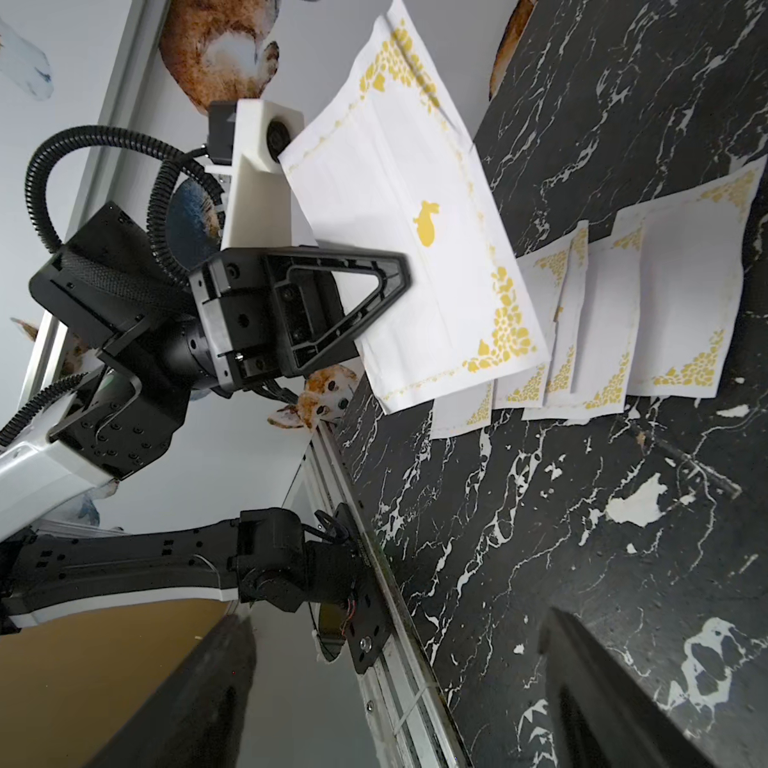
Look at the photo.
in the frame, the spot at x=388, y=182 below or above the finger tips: above
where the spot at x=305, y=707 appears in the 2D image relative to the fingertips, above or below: below
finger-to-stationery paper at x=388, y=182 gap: 166 mm
